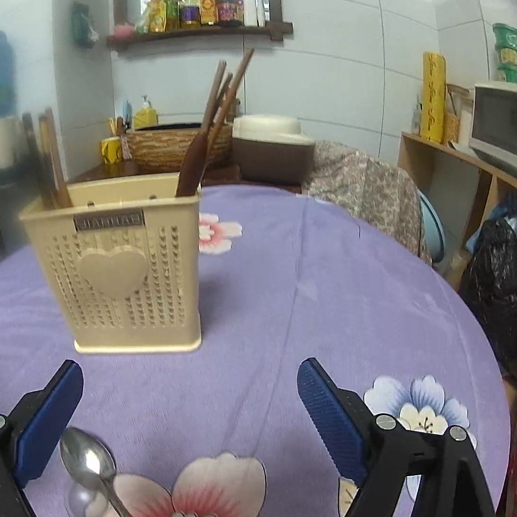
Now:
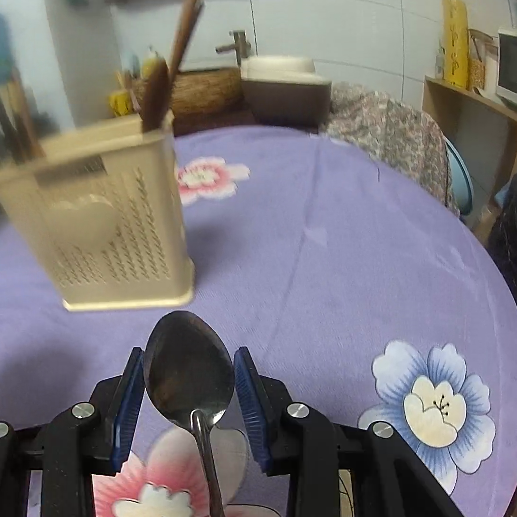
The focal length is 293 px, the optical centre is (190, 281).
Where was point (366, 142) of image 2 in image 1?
[346, 199]
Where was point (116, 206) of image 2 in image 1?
[148, 257]
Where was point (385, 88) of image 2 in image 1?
[365, 147]
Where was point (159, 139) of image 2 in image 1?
[196, 201]
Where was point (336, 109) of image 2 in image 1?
[318, 167]
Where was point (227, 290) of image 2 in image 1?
[232, 338]
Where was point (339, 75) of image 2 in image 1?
[321, 134]
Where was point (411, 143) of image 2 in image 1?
[387, 199]
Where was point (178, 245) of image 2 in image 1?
[197, 296]
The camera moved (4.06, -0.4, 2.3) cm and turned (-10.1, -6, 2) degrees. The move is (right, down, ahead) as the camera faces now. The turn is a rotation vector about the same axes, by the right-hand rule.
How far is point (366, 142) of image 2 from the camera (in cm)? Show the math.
Same point in image 1: (346, 199)
Lens distortion: too large to triangulate
Depth: about 56.3 cm
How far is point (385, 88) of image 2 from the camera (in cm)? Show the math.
Same point in image 1: (365, 147)
Lens distortion: too large to triangulate
Depth: about 75.0 cm
